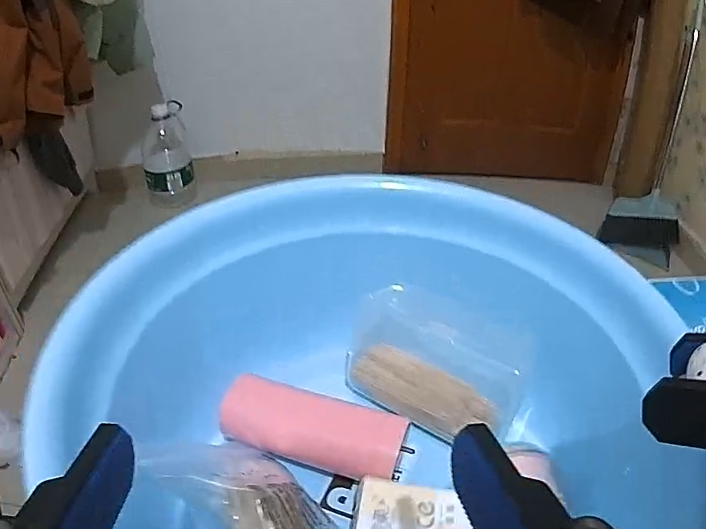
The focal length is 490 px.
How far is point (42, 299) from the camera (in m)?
1.184
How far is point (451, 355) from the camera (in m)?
0.253
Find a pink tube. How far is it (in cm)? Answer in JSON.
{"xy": [348, 440], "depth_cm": 20.8}
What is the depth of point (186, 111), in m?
1.476
